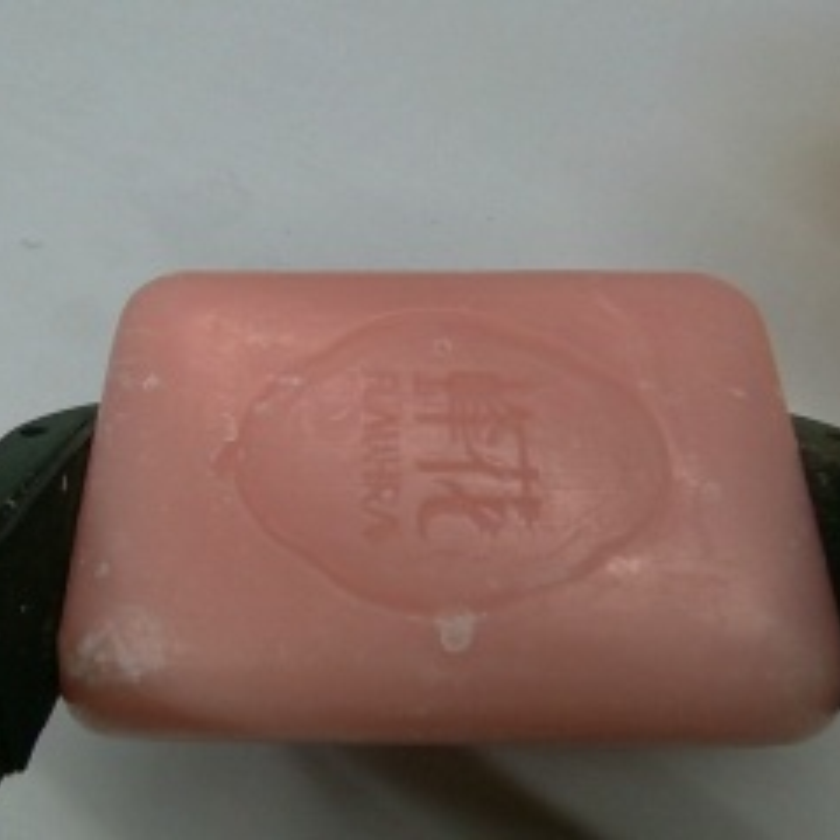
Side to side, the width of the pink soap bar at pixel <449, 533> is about 4.7 centimeters.
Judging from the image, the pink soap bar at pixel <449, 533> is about 7.2 centimeters long.
